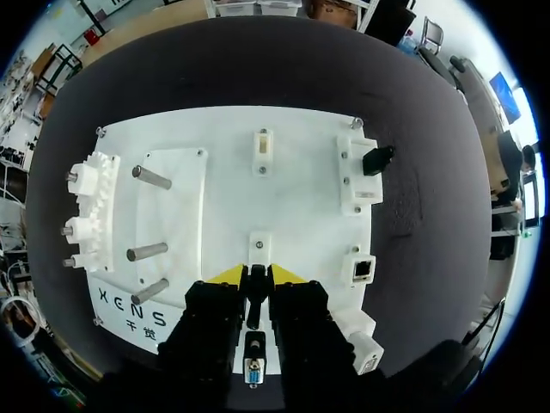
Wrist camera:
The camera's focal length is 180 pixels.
- What distance is the spot at pixel (319, 243) from the camera at (centimetres)? Round it. Format: JSON
- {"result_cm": 13}
- how far is it the spot at pixel (231, 207) to the Ethernet socket at (362, 269)
(in centimetres) Round it. Format: JSON
- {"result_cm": 11}
- Quick one: depth of the spot at pixel (226, 204) (centimetres)? Round it. Format: JSON
- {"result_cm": 14}
- Guess how far the board at (292, 171) is from the lens. (in centimetres) Round it. Format: JSON
- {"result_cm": 14}
